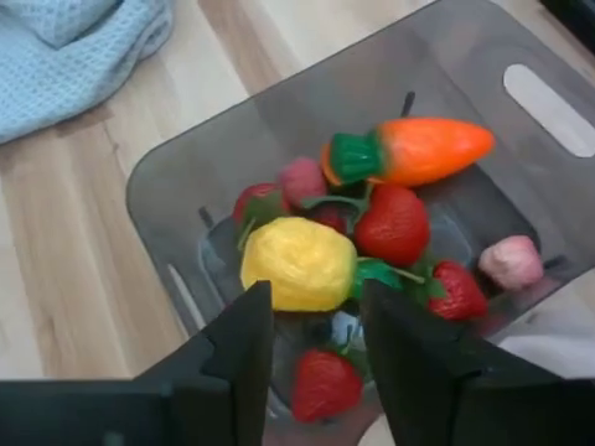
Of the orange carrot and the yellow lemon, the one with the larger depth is the orange carrot.
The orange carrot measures 3.7 centimetres across.
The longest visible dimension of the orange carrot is 9.4 centimetres.
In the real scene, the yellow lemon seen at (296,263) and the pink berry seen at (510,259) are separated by 11.2 centimetres, point to point.
